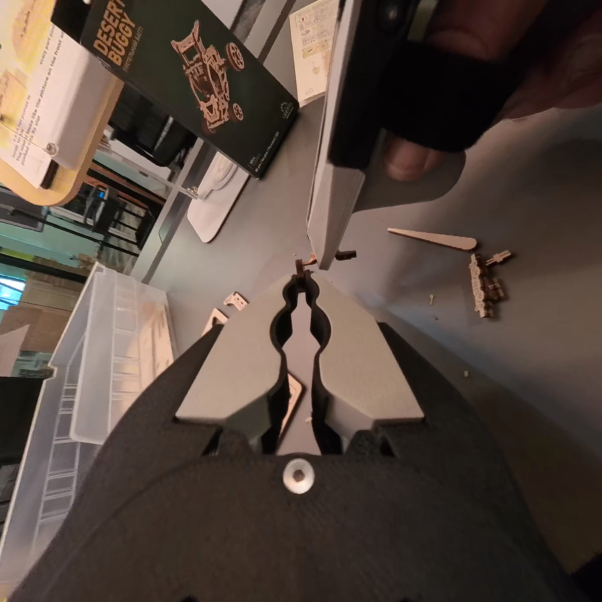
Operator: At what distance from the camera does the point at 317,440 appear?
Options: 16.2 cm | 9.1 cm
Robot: 16.2 cm
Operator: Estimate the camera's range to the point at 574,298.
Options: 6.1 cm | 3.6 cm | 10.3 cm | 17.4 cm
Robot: 10.3 cm
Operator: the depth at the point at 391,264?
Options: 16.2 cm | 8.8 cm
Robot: 16.2 cm
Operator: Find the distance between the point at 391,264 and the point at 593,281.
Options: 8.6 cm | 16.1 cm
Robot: 8.6 cm
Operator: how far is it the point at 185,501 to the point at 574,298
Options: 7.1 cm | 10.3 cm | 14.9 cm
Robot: 14.9 cm
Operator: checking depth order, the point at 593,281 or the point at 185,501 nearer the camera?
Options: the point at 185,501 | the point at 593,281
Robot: the point at 185,501
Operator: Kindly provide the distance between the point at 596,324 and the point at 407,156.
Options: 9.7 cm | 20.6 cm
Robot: 9.7 cm
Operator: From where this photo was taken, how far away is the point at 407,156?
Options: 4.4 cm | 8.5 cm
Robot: 8.5 cm
